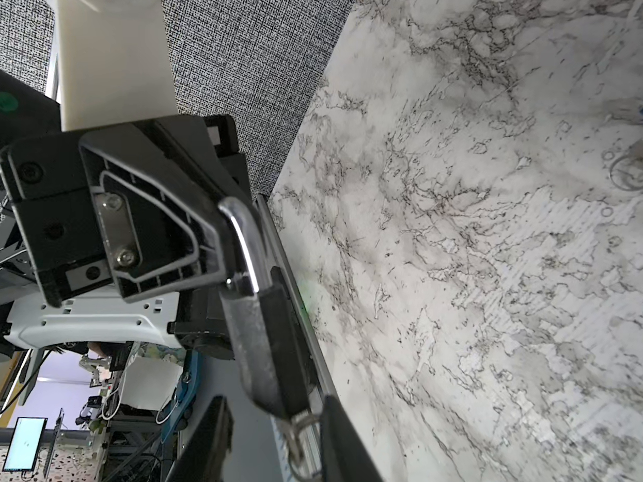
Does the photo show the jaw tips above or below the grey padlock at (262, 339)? The jaw tips appear below the grey padlock at (262, 339) in the photo.
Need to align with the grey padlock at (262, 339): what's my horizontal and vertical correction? 0.002 meters to the left and 0.028 meters up, roughly.
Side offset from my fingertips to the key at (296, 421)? I'd say 0.006 meters to the right.
